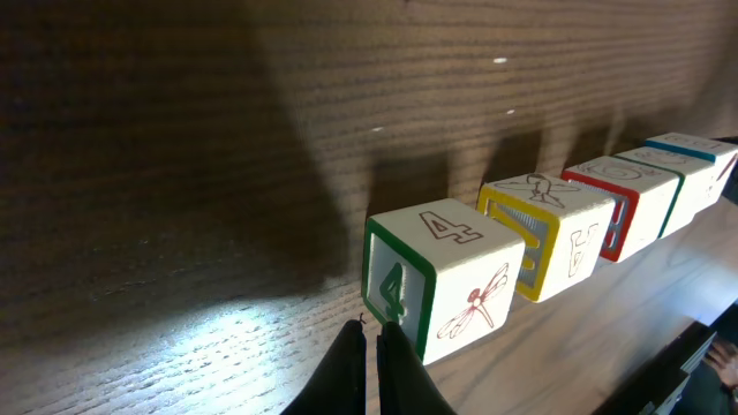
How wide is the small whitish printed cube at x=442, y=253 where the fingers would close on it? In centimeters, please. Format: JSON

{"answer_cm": 4.0}

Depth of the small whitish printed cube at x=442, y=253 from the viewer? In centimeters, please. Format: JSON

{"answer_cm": 8.6}

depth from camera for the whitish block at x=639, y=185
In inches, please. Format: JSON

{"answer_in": 5.2}

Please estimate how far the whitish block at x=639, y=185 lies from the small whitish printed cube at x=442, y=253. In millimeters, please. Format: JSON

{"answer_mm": 94}

